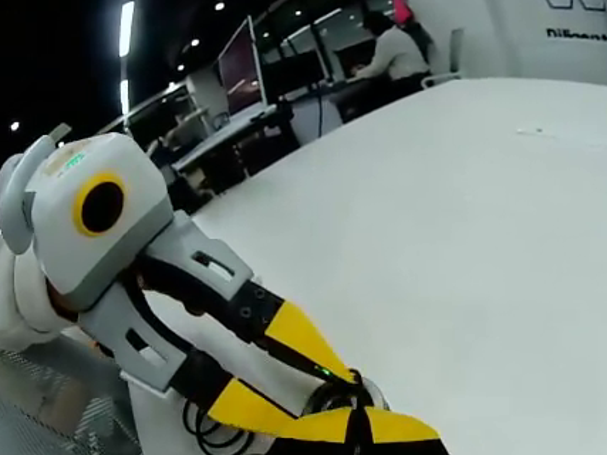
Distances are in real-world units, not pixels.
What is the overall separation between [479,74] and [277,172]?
208.3 cm

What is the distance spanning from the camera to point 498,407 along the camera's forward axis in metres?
0.101

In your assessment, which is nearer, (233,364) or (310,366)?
(310,366)

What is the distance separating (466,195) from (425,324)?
0.159 m

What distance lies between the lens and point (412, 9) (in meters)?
1.867

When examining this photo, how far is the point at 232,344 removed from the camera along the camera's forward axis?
0.727ft

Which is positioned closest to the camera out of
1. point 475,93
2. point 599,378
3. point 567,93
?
point 599,378

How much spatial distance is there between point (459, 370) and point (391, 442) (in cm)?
8.4

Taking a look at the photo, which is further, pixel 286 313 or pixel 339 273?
pixel 339 273

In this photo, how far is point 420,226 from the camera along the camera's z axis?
0.249 m

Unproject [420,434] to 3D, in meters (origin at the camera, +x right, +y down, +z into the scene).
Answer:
(0.033, 0.062, 0.070)

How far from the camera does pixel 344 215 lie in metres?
0.321

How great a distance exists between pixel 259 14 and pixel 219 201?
14.810 ft

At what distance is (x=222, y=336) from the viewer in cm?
23.6

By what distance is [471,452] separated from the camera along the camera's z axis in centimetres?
9.0

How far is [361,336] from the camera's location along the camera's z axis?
178 mm

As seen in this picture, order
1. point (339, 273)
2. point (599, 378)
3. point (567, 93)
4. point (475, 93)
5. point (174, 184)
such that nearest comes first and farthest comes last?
point (599, 378) → point (339, 273) → point (567, 93) → point (475, 93) → point (174, 184)

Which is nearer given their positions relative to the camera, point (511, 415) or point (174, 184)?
point (511, 415)

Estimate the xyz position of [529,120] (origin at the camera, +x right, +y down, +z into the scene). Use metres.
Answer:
(0.360, -0.194, 0.372)

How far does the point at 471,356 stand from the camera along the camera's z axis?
0.132m

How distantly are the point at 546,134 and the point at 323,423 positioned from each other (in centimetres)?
45.3

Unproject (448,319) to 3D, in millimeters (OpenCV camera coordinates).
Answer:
(86, 55, 159)

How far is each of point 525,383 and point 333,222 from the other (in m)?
0.243
